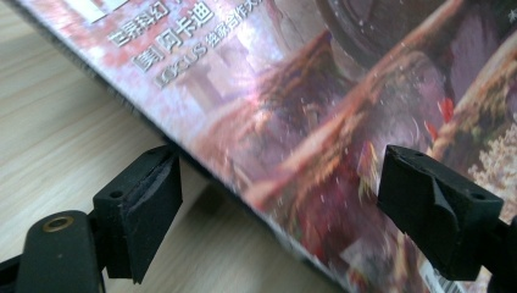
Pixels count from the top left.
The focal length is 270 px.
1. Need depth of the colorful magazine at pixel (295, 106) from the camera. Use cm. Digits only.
9.8
